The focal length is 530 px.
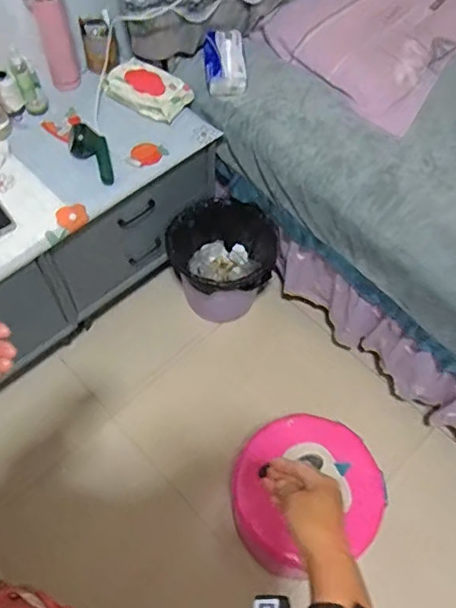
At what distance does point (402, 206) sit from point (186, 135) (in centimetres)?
51.1

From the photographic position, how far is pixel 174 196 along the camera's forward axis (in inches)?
52.17

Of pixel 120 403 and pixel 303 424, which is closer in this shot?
pixel 303 424

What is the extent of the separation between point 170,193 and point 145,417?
23.49 inches

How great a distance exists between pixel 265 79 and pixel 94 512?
1.15 meters

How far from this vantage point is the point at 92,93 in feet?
4.36

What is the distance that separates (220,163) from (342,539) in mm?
1117

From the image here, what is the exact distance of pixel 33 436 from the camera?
1390 millimetres

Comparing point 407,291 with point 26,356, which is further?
point 26,356

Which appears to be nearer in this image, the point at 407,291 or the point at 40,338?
the point at 407,291

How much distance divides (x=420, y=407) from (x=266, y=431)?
0.49m

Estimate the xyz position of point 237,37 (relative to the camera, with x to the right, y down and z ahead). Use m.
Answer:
(0.023, -0.647, 1.297)

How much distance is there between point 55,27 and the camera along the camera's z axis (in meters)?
1.24

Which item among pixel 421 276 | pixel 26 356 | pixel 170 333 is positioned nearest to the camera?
pixel 421 276

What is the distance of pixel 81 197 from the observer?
3.857 feet

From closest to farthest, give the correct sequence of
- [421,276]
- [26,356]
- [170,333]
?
[421,276] < [26,356] < [170,333]

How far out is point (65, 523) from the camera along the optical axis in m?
1.31

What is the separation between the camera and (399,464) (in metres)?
1.41

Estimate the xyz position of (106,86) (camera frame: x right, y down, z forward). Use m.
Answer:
(-0.294, -0.524, 1.281)

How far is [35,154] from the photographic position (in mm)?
1217

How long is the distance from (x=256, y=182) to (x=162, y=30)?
0.40 meters

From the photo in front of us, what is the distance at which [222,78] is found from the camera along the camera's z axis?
1249mm

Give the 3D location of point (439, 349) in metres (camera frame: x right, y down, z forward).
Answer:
(0.455, 0.099, 1.153)
